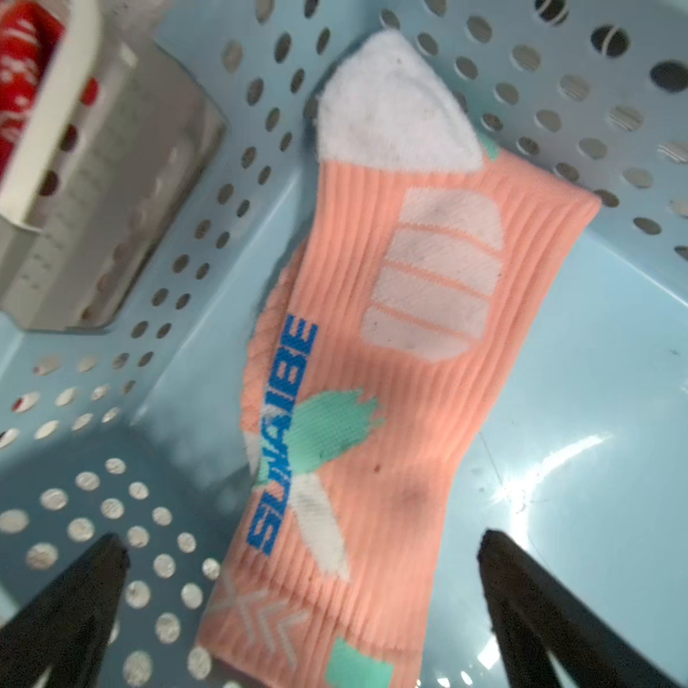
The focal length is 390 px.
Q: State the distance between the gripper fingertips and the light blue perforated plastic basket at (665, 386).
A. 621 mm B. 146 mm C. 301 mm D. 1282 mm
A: B
